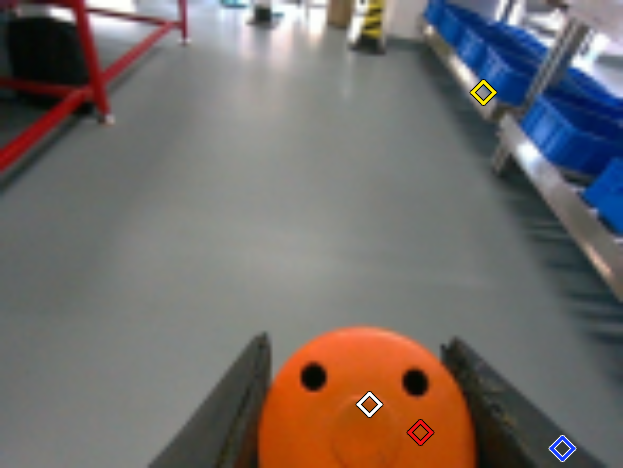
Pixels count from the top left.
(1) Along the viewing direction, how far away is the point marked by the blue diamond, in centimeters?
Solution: The camera is separated from the point marked by the blue diamond by 6.2 cm.
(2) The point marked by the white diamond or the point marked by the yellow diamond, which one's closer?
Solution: Between the point marked by the white diamond and the point marked by the yellow diamond, the nearer to the camera turns out to be the point marked by the white diamond.
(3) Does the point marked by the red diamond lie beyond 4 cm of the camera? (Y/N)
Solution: Y
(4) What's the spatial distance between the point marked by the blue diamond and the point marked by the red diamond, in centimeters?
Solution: As the crow flies, the point marked by the blue diamond to the point marked by the red diamond is 2.3 cm.
